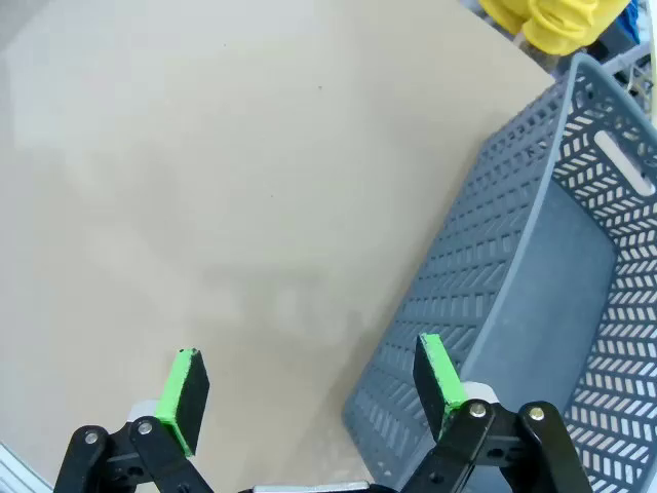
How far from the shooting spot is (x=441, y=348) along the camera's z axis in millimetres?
123

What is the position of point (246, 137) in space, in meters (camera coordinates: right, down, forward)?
(-0.059, -0.087, 0.259)

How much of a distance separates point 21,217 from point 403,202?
29.9 centimetres

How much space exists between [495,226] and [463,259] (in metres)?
0.029

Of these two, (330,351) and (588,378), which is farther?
(588,378)

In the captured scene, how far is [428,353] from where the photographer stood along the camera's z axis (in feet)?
0.393

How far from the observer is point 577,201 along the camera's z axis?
0.311 metres

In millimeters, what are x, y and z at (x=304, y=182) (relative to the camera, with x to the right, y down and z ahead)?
(-17, -53, 264)

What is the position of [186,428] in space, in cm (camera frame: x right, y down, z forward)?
(-4.3, 5.3, 10.1)

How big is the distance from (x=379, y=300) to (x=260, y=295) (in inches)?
3.31

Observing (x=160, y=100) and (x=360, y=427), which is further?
(x=160, y=100)

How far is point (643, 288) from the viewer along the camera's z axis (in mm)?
266

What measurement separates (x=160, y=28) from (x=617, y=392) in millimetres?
503

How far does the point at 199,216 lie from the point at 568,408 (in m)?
0.362

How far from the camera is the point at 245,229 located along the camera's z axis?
252mm

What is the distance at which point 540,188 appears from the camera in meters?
0.162

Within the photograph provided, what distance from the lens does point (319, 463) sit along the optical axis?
242 mm

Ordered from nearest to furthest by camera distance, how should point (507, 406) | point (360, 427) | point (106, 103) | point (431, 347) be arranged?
point (431, 347) → point (360, 427) → point (106, 103) → point (507, 406)

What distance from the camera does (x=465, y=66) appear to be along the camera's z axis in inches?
12.18

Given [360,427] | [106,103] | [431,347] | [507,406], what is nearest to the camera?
[431,347]

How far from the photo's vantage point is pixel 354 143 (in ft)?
0.904

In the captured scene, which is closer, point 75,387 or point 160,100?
point 75,387

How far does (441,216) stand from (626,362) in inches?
8.64
